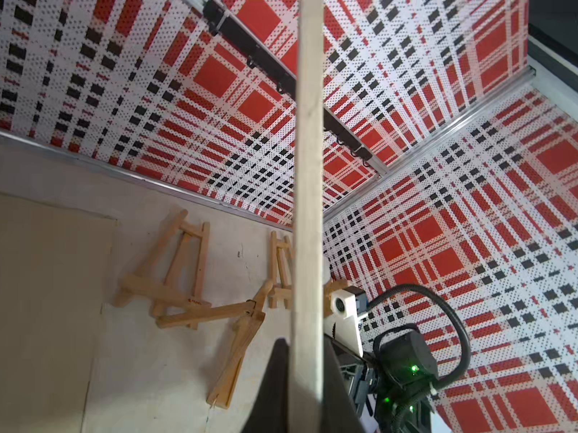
How far back from the lens is the board at pixel [308, 187]? In centimetres, please. A rough figure will do.

7 cm

I need to know which is nearer the camera, point [152, 320] or point [468, 66].

point [152, 320]

Please determine how far apart the board at pixel [308, 187] and the easel at pixel [175, 278] are. In centimetres, please. A rough figure will do.

62 cm

